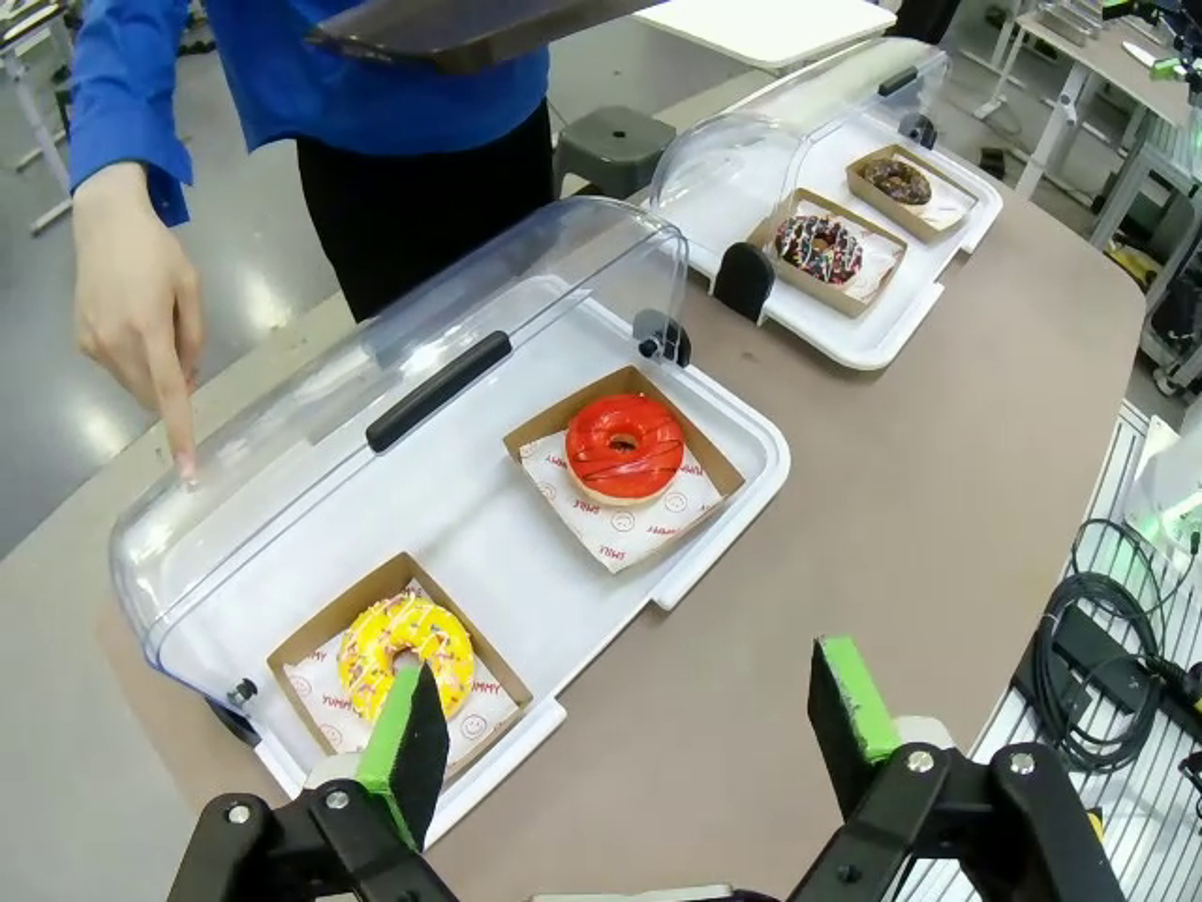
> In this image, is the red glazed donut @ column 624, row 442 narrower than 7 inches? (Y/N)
Y
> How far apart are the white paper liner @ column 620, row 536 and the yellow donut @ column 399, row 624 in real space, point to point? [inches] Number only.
6.9
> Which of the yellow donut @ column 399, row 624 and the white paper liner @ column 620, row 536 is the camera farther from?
white paper liner
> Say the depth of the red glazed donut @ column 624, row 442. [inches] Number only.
20.9
